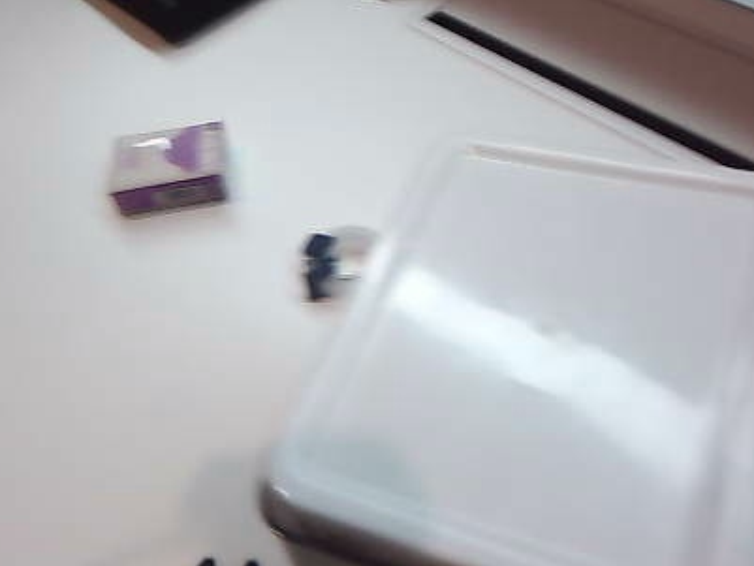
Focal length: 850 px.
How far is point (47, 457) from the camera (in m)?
0.461
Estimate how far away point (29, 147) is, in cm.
65.6
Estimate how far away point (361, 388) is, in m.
0.267
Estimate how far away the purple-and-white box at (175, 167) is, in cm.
57.2
